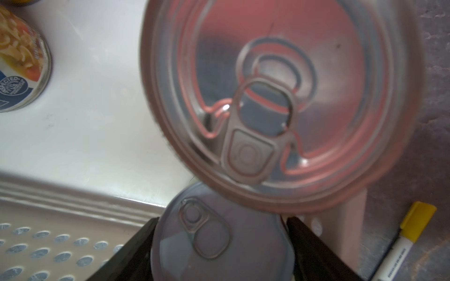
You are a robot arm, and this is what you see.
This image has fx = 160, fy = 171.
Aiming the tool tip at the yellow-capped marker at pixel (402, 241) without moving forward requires 0.180 m to the right and 0.070 m down.
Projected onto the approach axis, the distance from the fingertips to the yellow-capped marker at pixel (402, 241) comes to 0.037 m.
